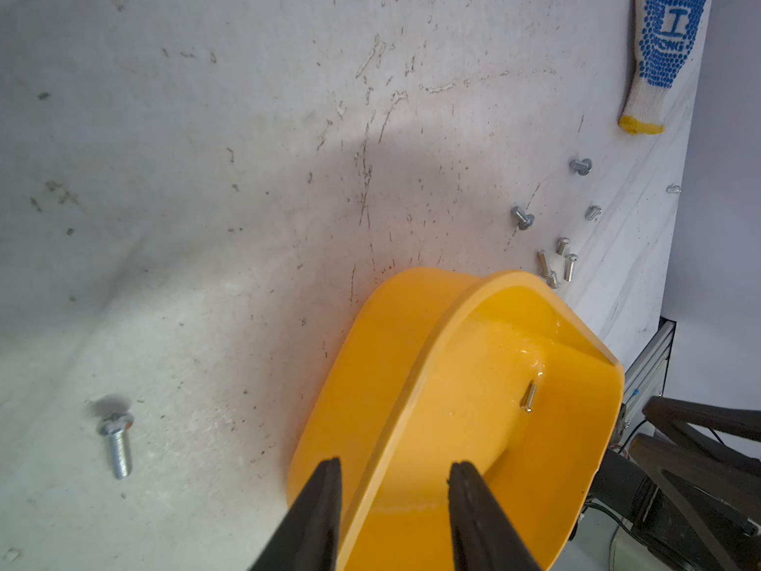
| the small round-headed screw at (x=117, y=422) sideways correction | left 4 in |
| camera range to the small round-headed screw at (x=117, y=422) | 4 in |
